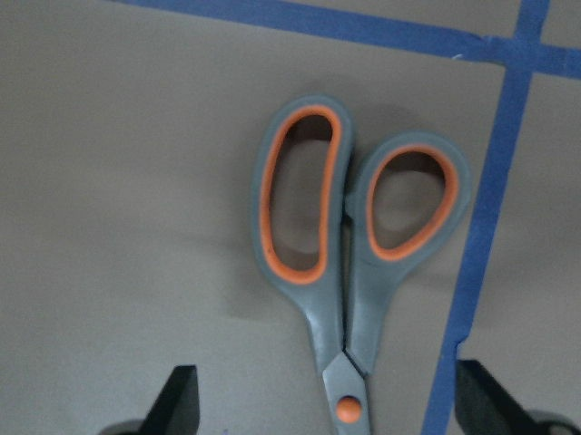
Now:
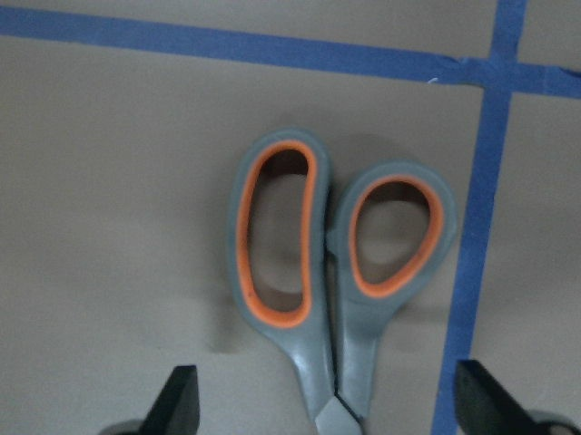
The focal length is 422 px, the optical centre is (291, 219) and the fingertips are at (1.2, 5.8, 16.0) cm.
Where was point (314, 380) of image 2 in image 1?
[325, 334]
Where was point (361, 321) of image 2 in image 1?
[373, 282]
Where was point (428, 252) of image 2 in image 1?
[441, 221]
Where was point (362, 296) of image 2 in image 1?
[375, 259]
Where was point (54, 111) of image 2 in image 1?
[91, 67]
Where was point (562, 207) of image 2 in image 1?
[572, 187]
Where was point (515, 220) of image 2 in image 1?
[526, 196]
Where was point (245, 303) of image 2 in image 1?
[264, 258]
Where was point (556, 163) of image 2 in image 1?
[570, 143]
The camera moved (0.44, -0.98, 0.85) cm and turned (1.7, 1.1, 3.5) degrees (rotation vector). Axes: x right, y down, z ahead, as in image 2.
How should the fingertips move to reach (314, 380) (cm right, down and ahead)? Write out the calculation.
Same point in image 1: (325, 334)
Lens distortion: small
Without the rotation = (325, 334) rotated by (-1.7, -1.1, -3.5) degrees = (325, 345)
Disparity in y = 345 - 380 = -35 px
Pixels from centre = 345 - 219 = 126 px
Depth = (focal length · move down - pixels from centre · move ahead) / disparity = (422 · (-0.98) - 126 · 0.85) / (-35) = (-413.56 - 107.1) / (-35) = -520.66 / (-35) = 14.9 cm
Right of the camera = (x - centre x) · depth / focal length = (314 - 291) · 14.9 / 422 = 0.8 cm
Down from the camera = (y - centre y) · depth / focal length = (380 - 219) · 14.9 / 422 = 5.7 cm
From the fingertips = (right, down, depth) - fingertips = (0.8, 5.7, 14.9) - (1.2, 5.8, 16.0) = (-0.4, -0.1, -1.1) cm
Between the fingers? yes
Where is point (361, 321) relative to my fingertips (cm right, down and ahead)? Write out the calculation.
Same point in image 1: (373, 282)
Lens distortion: small
Without the rotation = (373, 282) rotated by (-1.7, -1.1, -3.5) degrees = (369, 290)
Disparity in y = 290 - 321 = -31 px
Pixels from centre = 290 - 219 = 71 px
Depth = (focal length · move down - pixels from centre · move ahead) / disparity = (422 · (-0.98) - 71 · 0.85) / (-31) = (-413.56 - 60.35) / (-31) = -473.91 / (-31) = 15.3 cm
Right of the camera = (x - centre x) · depth / focal length = (361 - 291) · 15.3 / 422 = 2.5 cm
Down from the camera = (y - centre y) · depth / focal length = (321 - 219) · 15.3 / 422 = 3.7 cm
From the fingertips = (right, down, depth) - fingertips = (2.5, 3.7, 15.3) - (1.2, 5.8, 16.0) = (1.3, -2.1, -0.7) cm
Between the fingers? no
